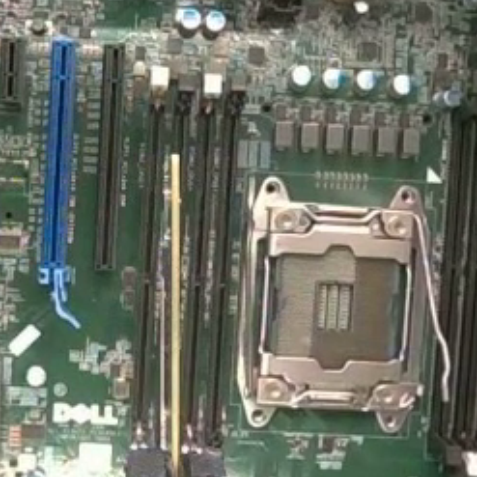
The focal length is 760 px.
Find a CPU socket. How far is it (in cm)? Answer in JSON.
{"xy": [333, 290], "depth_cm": 31.2}
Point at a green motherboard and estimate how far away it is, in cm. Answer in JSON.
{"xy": [336, 93], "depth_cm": 31.1}
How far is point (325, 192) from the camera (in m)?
0.31
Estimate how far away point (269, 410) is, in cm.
31.6
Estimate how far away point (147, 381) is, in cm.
31.3
